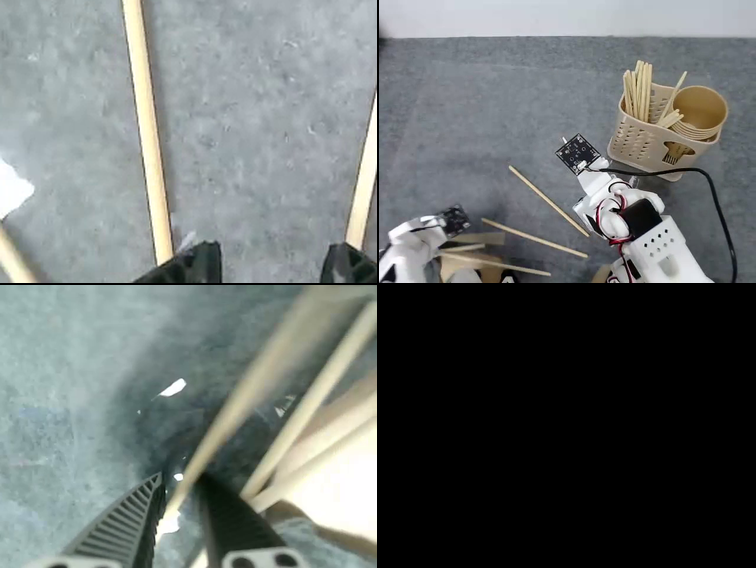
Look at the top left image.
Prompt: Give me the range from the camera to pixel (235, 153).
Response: 211 millimetres.

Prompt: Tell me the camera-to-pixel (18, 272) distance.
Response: 214 millimetres.

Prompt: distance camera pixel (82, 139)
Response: 214 millimetres.

